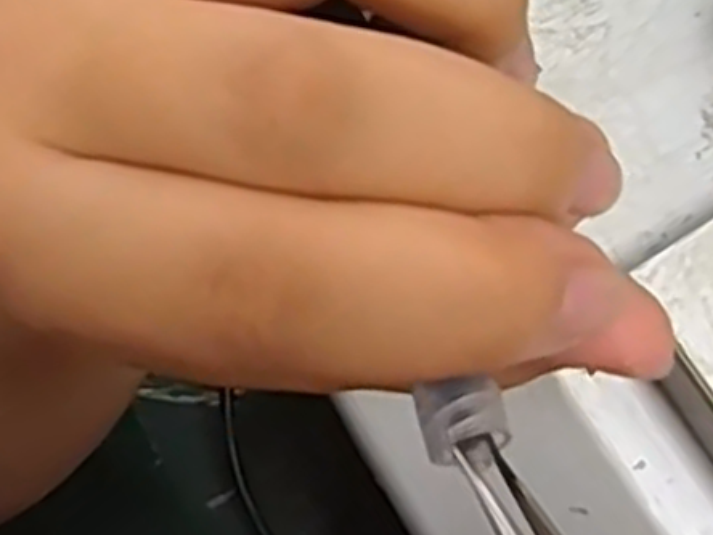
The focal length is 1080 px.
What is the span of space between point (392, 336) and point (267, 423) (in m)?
0.315

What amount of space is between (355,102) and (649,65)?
7.62 inches

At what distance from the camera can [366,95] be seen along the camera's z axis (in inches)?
4.30

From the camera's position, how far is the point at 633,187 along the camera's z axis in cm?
27.4

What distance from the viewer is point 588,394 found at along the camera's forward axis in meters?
0.257

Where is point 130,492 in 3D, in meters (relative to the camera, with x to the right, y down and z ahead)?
(-0.079, 0.079, 0.403)

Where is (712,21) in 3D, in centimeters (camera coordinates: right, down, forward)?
(9.8, -6.7, 28.5)

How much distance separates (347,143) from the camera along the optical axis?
11.1 centimetres

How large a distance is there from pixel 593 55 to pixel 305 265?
19.7 centimetres

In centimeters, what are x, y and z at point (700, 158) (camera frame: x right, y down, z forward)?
(9.0, -2.8, 27.5)

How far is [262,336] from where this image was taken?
11.0 centimetres

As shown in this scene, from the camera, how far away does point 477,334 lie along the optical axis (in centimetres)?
11.1

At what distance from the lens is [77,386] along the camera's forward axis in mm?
277

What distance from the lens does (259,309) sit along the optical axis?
10.9 cm

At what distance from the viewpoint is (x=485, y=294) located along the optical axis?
0.110 meters
